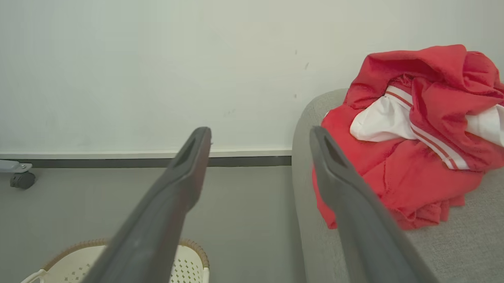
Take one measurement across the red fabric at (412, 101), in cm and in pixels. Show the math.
True size: about 20.2 cm
Opposite edges: (375, 53), (478, 185)
Size in pixels = sqrt((478 - 375)^2 + (185 - 53)^2) = 167 px
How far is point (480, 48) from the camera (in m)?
0.624
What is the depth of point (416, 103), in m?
0.297
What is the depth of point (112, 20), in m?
0.624
